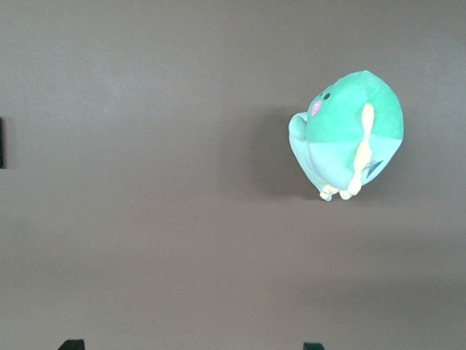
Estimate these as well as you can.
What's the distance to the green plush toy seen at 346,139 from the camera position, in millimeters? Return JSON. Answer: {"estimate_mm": 384}
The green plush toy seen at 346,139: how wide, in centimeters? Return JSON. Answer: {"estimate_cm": 10.8}
